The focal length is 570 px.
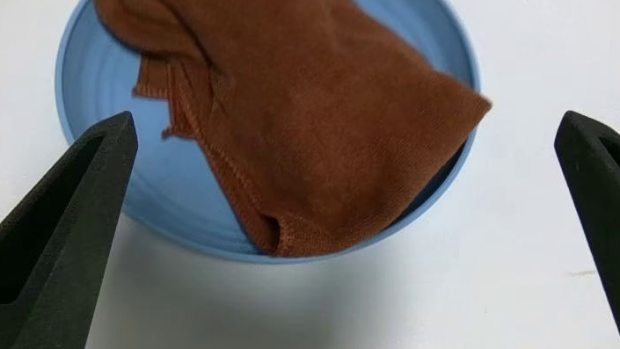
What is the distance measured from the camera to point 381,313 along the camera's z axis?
0.817ft

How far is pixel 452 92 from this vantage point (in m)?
0.245

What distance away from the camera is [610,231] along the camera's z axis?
0.325ft

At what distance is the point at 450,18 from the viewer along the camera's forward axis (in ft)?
0.957

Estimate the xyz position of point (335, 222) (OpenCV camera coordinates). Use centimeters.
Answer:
(1.0, 1.9, 22.9)

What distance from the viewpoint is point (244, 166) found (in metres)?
0.253

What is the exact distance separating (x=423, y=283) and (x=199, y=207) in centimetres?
10.5

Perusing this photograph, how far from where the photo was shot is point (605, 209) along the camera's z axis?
10.1 cm

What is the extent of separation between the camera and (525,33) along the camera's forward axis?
332 millimetres

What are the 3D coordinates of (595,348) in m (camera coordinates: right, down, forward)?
(0.124, 0.076, 0.253)

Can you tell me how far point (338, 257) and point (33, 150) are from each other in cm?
15.1

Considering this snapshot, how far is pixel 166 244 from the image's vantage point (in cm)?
25.2

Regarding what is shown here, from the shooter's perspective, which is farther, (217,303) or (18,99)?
(18,99)

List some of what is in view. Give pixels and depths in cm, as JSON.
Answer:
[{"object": "blue plate", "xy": [105, 90], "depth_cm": 27.4}, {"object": "towel", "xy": [272, 62], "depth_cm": 23.5}]

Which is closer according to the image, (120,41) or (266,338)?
(266,338)

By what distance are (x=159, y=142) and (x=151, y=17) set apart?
5.9cm

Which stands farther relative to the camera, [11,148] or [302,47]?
[11,148]

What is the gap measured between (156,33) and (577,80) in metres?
0.229
